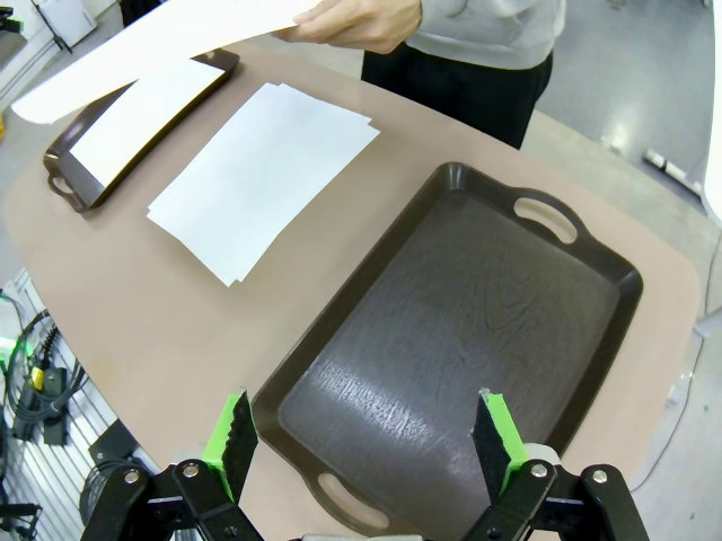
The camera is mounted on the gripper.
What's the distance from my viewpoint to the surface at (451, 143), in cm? 52.4 cm.
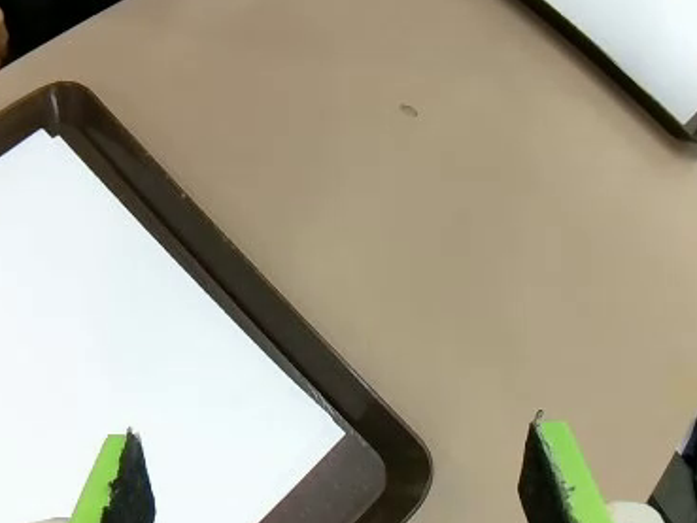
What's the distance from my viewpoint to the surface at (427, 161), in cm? 55.1 cm.
